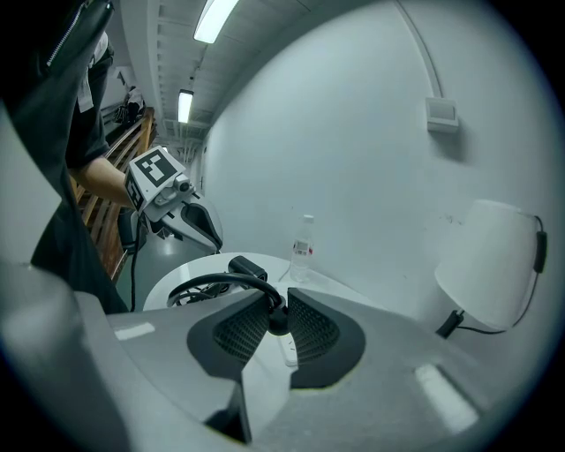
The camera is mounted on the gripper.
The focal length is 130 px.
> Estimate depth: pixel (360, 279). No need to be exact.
39 cm
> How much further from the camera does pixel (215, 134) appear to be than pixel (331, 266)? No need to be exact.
143 cm
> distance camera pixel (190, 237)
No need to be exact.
18 cm
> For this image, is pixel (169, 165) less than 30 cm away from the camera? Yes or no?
yes
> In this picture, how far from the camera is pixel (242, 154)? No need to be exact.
105 cm
